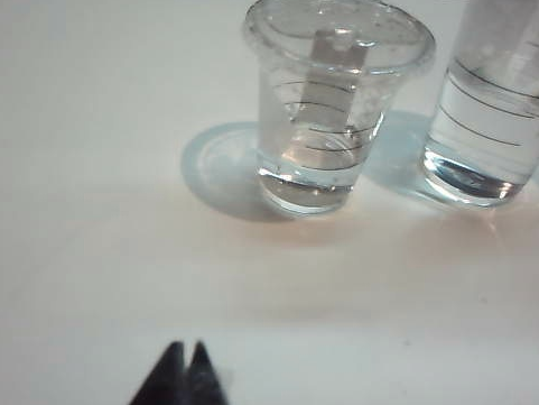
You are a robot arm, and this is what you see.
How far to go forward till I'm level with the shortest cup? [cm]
16.4 centimeters
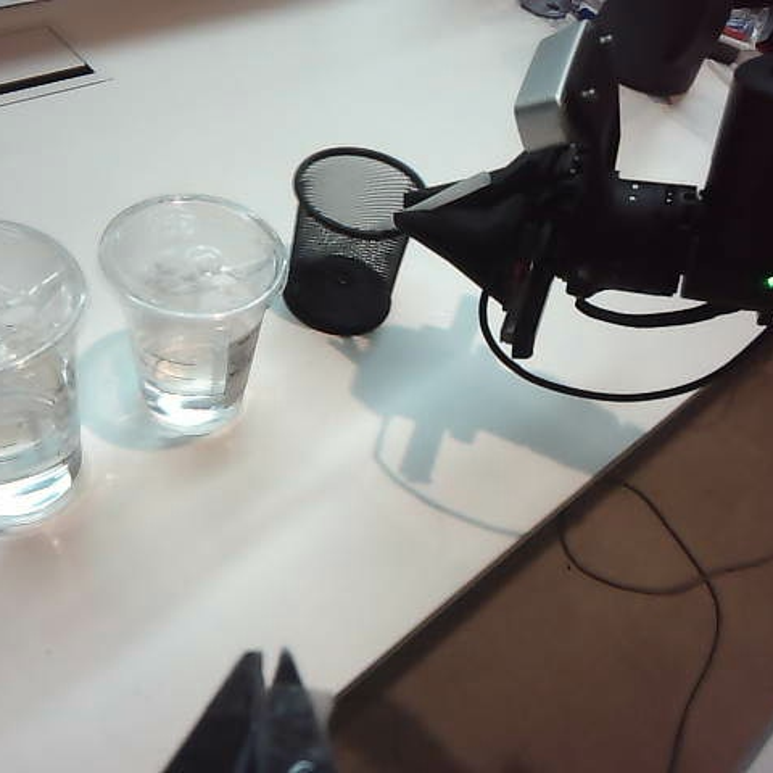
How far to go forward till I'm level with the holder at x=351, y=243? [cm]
39.0 centimeters
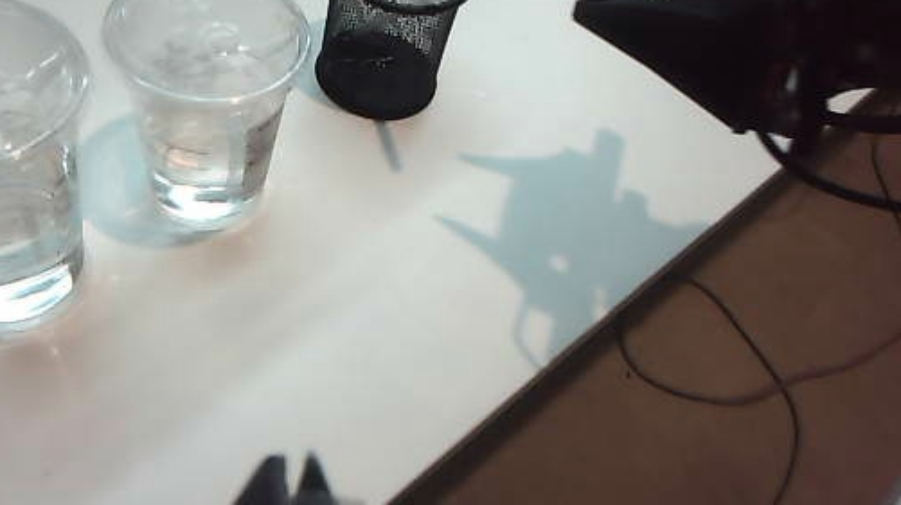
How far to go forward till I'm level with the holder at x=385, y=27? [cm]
38.9 centimeters
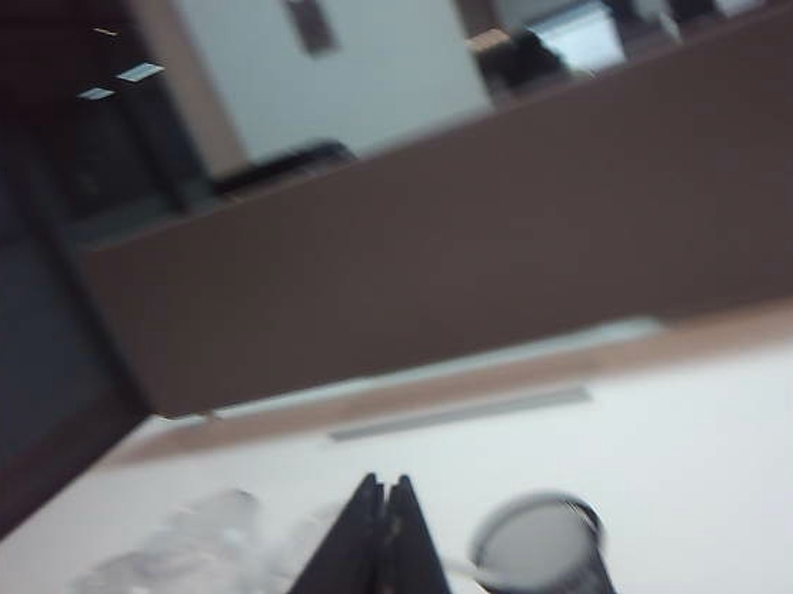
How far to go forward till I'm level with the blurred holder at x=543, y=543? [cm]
22.2 centimeters
